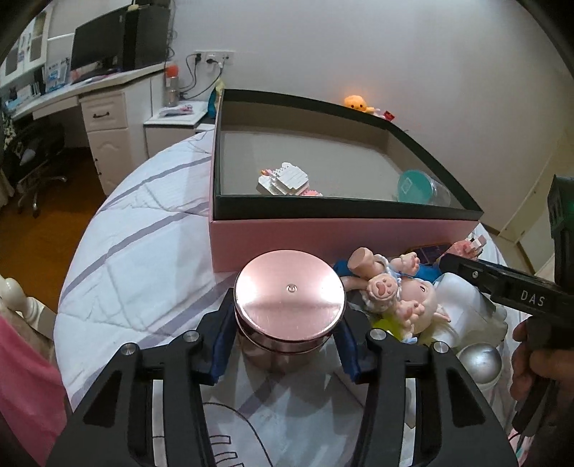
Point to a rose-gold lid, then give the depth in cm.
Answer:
[290,298], 8.4 cm

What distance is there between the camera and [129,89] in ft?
2.095

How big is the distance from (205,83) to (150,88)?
36.8 cm

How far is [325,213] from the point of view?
11.7 centimetres

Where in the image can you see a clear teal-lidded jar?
[419, 189]

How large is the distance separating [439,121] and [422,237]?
1.631m

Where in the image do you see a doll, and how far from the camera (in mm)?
[401, 294], 111 mm

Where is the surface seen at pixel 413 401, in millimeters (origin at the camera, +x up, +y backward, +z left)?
(-97, -85, -78)

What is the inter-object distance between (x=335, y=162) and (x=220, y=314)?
0.233m

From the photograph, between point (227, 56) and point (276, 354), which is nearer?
point (276, 354)

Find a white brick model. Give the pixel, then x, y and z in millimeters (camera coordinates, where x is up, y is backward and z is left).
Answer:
(283, 179), at (42, -160, -1)

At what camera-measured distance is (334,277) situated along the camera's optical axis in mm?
94

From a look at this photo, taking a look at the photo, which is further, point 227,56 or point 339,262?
point 227,56

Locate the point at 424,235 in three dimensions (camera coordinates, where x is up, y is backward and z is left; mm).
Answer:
(1, -163, -123)

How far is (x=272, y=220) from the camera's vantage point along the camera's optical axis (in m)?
0.112

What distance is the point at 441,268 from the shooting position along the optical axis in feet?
0.488

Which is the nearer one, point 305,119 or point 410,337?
point 410,337

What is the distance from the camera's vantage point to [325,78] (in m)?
1.041

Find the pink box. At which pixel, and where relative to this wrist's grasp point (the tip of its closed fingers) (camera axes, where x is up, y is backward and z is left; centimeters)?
[323,236], offset (3.4, 0.0, -2.5)

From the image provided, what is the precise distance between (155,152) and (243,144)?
105.4cm

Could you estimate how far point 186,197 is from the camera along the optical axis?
17.1 cm

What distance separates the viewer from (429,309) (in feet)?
0.354

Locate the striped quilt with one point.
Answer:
[143, 236]
